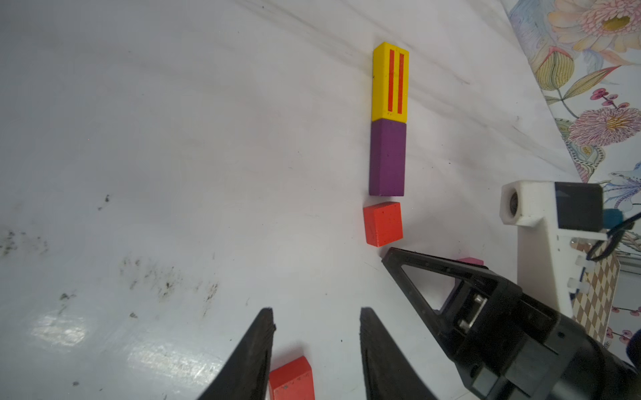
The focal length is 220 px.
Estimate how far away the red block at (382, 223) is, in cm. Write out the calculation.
Actual size ≈ 3.3 cm
Edges: (381, 203), (385, 244)
Size in pixels = sqrt((385 - 381)^2 + (244 - 203)^2) = 41 px
Depth = focal length * actual size / size in pixels = 220 * 3.3 / 41 = 17.7 cm
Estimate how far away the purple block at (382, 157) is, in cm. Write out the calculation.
Actual size ≈ 3.0 cm
Edges: (370, 157), (405, 158)
Size in pixels = sqrt((405 - 370)^2 + (158 - 157)^2) = 35 px
Depth = focal length * actual size / size in pixels = 220 * 3.0 / 35 = 18.9 cm
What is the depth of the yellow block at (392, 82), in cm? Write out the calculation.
Actual size ≈ 3.0 cm
Edges: (373, 82), (407, 83)
Size in pixels = sqrt((407 - 373)^2 + (83 - 82)^2) = 34 px
Depth = focal length * actual size / size in pixels = 220 * 3.0 / 34 = 19.4 cm
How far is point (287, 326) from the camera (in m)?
0.166
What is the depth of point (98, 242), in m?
0.117
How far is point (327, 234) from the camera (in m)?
0.178
